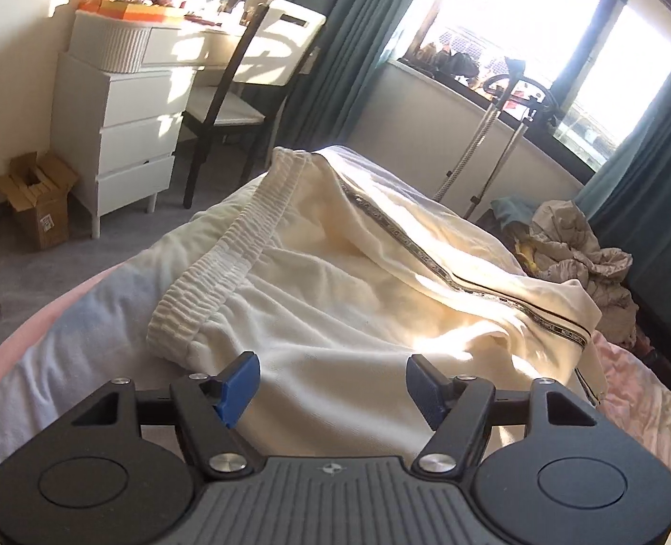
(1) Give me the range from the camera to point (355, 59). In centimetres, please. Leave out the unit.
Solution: 156.1
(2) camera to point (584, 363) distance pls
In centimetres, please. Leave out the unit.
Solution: 52.1
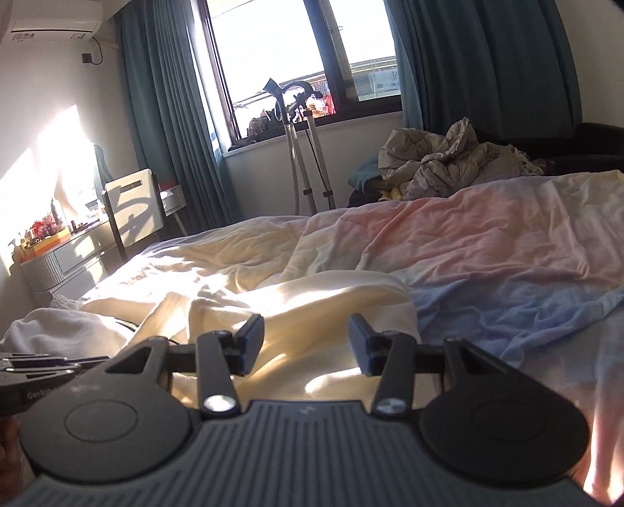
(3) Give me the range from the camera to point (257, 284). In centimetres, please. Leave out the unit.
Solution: 46.6
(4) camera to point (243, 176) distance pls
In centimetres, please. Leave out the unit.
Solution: 186.5
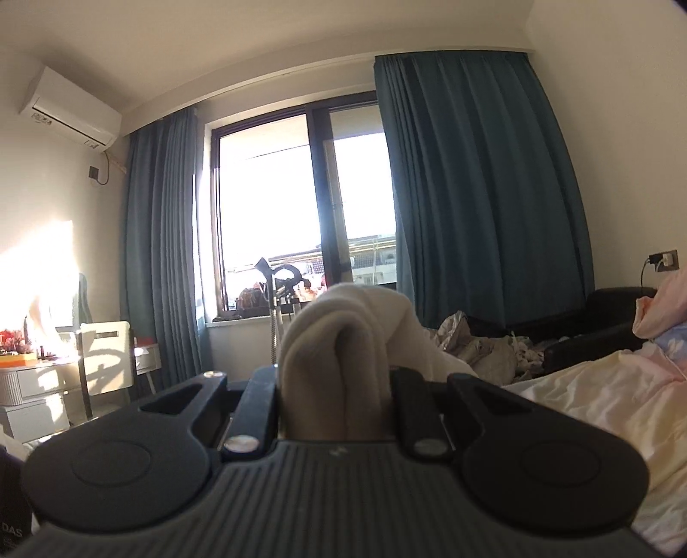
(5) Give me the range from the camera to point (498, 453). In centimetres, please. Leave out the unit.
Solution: 5.0
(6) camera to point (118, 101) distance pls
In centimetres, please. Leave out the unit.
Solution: 171.9
